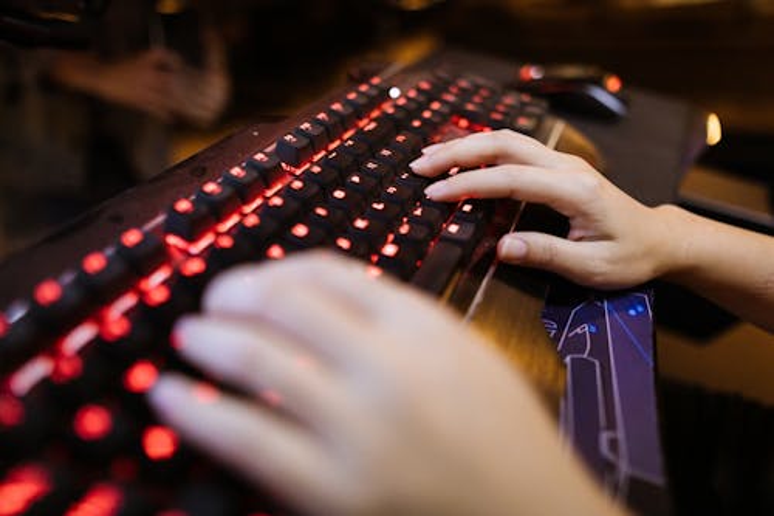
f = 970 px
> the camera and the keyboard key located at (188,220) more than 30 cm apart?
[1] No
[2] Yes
2
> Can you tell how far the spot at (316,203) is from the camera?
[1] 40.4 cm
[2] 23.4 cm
1
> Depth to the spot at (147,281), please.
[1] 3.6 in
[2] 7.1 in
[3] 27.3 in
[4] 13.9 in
4
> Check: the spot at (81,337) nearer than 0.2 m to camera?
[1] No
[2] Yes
1
